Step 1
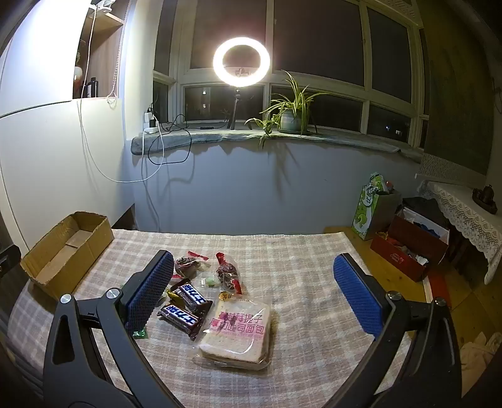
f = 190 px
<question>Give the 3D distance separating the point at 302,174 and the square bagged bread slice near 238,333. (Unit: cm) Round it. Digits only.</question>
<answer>71</answer>
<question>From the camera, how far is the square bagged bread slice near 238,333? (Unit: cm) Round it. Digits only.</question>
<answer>21</answer>
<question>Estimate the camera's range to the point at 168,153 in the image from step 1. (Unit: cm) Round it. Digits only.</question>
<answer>76</answer>
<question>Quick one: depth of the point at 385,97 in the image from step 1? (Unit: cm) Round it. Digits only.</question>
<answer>128</answer>
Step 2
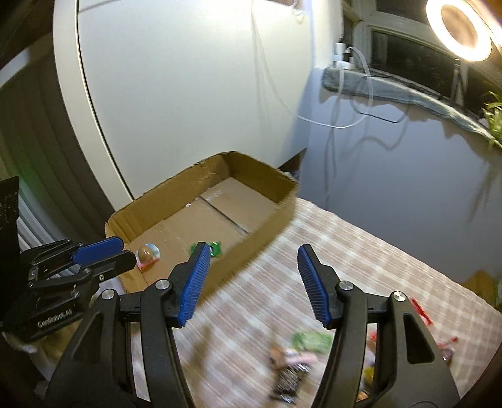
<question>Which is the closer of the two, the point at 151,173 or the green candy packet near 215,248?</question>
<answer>green candy packet near 215,248</answer>
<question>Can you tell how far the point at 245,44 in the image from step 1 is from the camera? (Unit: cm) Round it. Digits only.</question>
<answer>70</answer>
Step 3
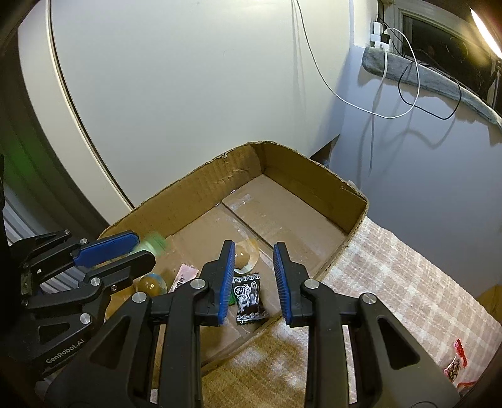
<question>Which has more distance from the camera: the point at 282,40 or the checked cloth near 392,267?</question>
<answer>point at 282,40</answer>
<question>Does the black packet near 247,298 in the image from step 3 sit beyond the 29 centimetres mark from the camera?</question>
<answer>no</answer>
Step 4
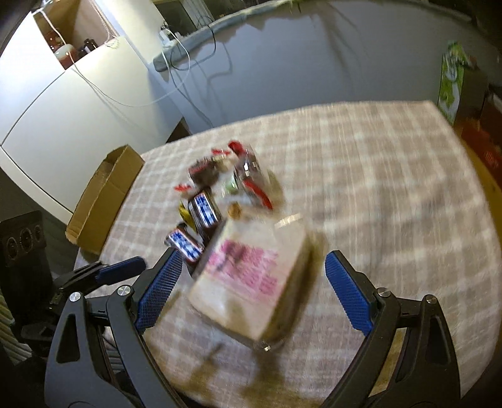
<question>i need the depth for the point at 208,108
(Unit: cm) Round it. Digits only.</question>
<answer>76</answer>
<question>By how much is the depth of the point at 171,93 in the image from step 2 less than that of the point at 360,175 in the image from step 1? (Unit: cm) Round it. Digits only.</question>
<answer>54</answer>
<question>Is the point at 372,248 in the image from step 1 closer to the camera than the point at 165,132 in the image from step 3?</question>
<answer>no</answer>
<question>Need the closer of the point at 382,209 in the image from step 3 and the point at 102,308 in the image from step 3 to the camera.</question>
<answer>point at 102,308 in the image from step 3</answer>
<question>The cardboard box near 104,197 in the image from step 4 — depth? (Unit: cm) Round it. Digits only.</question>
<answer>31</answer>
